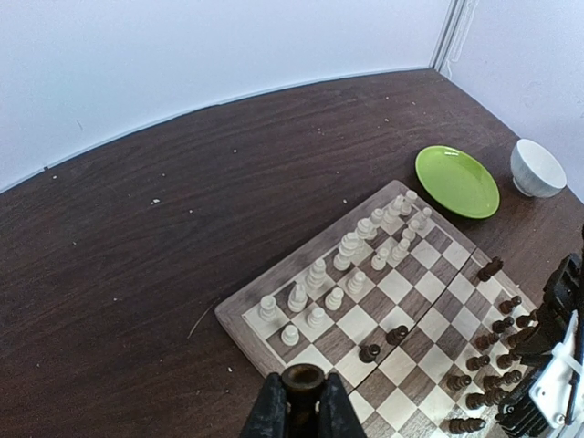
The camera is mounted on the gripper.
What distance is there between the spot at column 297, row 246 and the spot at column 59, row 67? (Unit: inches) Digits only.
17.6

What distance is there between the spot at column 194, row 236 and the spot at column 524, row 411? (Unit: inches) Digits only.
14.2

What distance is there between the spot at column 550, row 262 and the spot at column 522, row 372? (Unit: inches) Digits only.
8.7

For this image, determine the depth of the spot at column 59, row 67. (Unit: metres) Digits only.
0.324

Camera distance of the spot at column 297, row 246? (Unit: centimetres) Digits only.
35.8

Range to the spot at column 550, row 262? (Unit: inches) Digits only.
14.9

